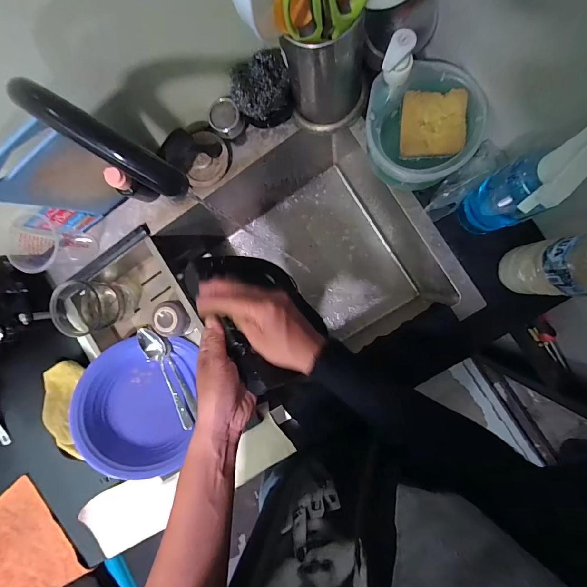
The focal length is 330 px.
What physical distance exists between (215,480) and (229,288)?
21.4 cm

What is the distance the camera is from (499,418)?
52.04 inches

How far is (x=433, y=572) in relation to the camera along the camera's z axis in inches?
8.35

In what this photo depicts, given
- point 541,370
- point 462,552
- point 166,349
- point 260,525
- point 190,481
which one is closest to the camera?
point 462,552

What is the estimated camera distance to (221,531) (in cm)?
34.7

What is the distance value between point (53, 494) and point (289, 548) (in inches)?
20.88

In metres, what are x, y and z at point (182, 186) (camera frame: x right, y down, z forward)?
(-0.080, -0.077, 0.234)

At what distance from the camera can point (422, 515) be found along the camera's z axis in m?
0.257

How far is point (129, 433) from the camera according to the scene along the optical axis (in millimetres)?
544

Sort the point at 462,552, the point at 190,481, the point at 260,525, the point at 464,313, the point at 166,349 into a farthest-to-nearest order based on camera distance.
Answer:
the point at 166,349
the point at 464,313
the point at 260,525
the point at 190,481
the point at 462,552

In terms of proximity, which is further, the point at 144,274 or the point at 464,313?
the point at 144,274

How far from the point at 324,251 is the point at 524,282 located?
0.386 m

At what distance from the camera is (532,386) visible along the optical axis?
29.06 inches

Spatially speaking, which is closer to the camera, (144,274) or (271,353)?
(271,353)

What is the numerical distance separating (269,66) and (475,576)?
546mm

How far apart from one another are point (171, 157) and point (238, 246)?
0.922 ft

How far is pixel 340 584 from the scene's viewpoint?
10.34 inches

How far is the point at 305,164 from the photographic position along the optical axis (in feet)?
2.105

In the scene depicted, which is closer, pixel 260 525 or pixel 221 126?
pixel 260 525

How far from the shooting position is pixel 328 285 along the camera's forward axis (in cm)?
70.3

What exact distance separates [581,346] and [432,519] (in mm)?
491

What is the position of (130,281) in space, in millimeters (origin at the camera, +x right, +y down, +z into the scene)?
(-308, -23, 615)

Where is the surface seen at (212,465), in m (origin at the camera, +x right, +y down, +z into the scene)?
(-0.089, 0.189, 0.358)
